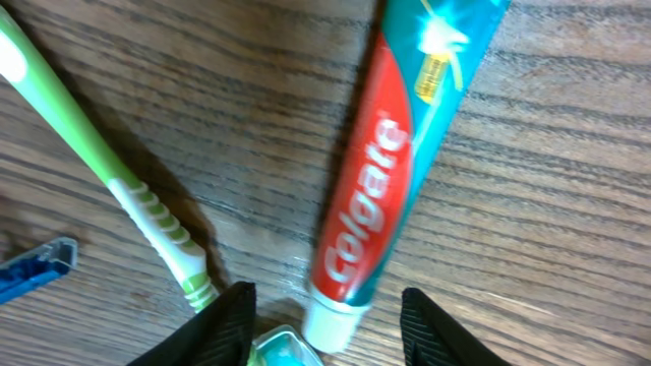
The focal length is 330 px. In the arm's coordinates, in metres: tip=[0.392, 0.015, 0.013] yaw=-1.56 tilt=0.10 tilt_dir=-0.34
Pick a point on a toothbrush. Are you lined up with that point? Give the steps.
Toothbrush: pixel (25, 70)
Spot straight below the gripper: (323, 290)
Offset right in the image ≈ -0.073 m
Offset up in the image ≈ 0.062 m
Image right, in the arm's axes = (cos(yaw), sin(yaw)) = (cos(-1.56), sin(-1.56)) = (0.011, -1.000)
Image up, in the arm's axes = (-sin(yaw), cos(yaw)) = (1.000, 0.011)
Move = offset right × image right + offset up × image up = -0.073 × (0.011, -1.000) + 0.062 × (1.000, 0.011) = (0.061, 0.074) m
Goal = tip + move = (0.392, 0.015) + (0.061, 0.074) = (0.453, 0.089) m
Length of the move = √(0.061² + 0.074²) = 0.096 m
Lined up (within 0.02 m)? 0.096 ≥ 0.02, so no
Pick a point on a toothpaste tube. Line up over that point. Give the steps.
Toothpaste tube: pixel (437, 31)
Spot straight below the gripper: (323, 290)
Offset right in the image ≈ 0.025 m
Offset up in the image ≈ 0.072 m
Image right, in the arm's axes = (cos(yaw), sin(yaw)) = (cos(-1.56), sin(-1.56)) = (0.011, -1.000)
Image up, in the arm's axes = (-sin(yaw), cos(yaw)) = (1.000, 0.011)
Move = offset right × image right + offset up × image up = 0.025 × (0.011, -1.000) + 0.072 × (1.000, 0.011) = (0.072, -0.024) m
Goal = tip + move = (0.392, 0.015) + (0.072, -0.024) = (0.464, -0.009) m
Length of the move = √(0.072² + (-0.024)²) = 0.076 m
Already lined up (within 0.02 m)? 0.076 ≥ 0.02, so no
